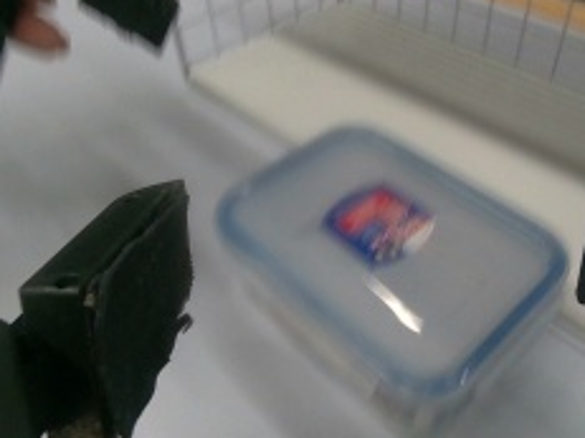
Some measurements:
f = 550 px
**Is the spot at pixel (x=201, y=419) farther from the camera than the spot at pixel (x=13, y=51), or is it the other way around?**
spot at pixel (x=13, y=51)

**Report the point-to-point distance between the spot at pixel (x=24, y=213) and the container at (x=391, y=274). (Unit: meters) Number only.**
0.218

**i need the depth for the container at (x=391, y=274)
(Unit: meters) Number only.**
0.196

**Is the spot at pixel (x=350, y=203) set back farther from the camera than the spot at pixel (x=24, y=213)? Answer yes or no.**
No.

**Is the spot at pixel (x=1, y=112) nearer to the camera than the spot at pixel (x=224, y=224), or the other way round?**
spot at pixel (x=224, y=224)

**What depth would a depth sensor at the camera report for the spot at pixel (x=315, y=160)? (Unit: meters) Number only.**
0.244

